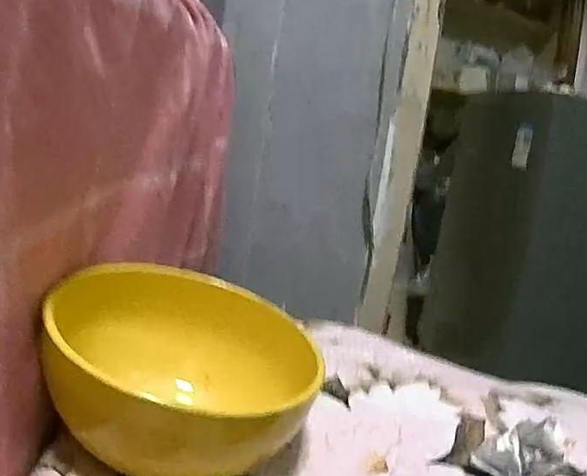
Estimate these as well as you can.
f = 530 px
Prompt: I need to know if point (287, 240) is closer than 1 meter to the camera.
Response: Yes.

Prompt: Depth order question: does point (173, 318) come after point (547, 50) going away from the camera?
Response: No.

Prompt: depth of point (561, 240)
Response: 1.056 meters.

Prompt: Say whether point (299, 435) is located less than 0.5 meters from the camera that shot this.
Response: Yes.

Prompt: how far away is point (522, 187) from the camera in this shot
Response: 1.090 meters.

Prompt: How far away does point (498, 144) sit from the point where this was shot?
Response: 1.224 meters.

